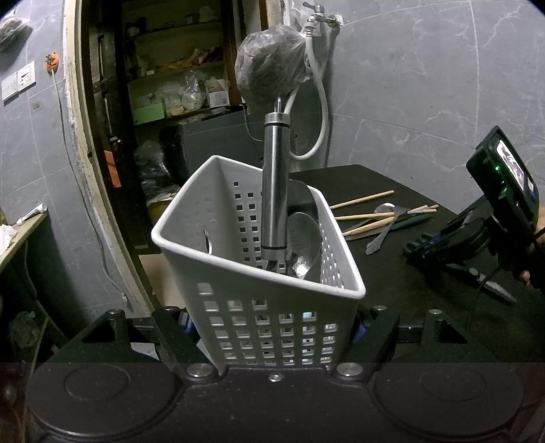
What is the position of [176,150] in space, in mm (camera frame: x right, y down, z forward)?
(-681, -591, 1592)

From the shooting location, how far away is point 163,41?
55.34 inches

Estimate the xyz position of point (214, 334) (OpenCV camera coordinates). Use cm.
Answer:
(-3.0, 4.9, 12.0)

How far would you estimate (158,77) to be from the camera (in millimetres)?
1563

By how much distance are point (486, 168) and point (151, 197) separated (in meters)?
1.772

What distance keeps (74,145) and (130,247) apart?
1.656 feet

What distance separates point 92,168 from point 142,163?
3.247 ft

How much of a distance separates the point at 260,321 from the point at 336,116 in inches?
32.21

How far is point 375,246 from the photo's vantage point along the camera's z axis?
0.360 m

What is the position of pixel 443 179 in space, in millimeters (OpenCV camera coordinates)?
(360, -121, 451)

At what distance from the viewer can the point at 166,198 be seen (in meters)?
1.599

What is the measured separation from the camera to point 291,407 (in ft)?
0.158

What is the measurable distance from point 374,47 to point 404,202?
0.418 m

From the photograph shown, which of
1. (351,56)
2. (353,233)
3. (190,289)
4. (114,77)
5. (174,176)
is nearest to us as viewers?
(190,289)

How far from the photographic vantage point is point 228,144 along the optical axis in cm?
116.3

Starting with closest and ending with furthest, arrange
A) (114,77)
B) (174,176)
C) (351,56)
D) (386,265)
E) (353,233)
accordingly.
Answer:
(386,265) → (353,233) → (351,56) → (114,77) → (174,176)

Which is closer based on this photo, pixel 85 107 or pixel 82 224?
pixel 85 107

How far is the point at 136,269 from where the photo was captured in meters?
0.994

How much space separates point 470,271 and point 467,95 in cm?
32.4

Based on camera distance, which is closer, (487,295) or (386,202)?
(487,295)

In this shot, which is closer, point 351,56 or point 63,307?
point 351,56

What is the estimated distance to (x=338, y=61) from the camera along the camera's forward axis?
2.128 ft

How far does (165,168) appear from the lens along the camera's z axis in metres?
1.638
